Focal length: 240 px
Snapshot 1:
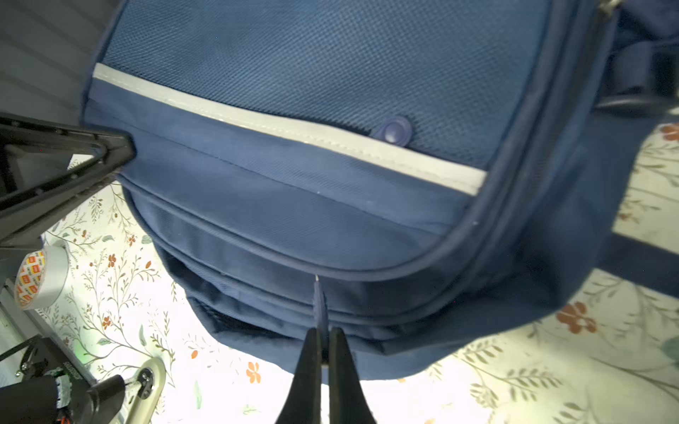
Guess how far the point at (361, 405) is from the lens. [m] 0.061
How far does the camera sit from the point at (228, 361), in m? 0.235
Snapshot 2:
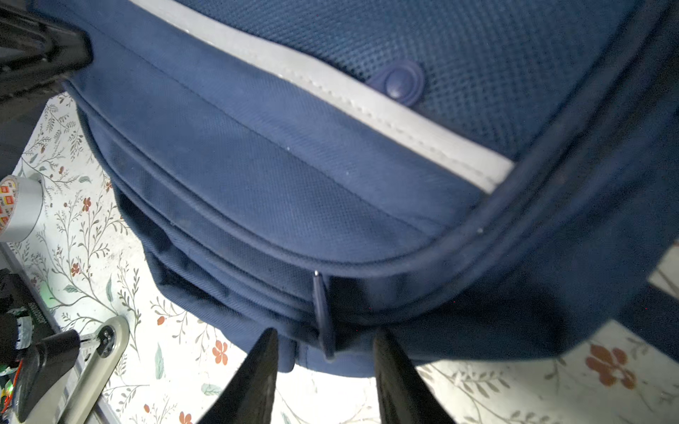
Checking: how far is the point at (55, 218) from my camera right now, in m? 0.332
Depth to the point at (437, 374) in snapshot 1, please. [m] 0.169
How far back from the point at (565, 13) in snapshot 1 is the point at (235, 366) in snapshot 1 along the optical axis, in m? 0.152
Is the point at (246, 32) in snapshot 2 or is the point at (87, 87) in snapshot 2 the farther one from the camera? point at (87, 87) in snapshot 2
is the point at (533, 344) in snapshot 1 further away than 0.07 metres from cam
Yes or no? Yes
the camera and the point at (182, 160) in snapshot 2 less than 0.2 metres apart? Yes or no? Yes
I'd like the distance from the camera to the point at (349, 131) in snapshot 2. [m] 0.068
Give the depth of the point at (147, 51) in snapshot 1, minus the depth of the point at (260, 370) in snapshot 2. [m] 0.073
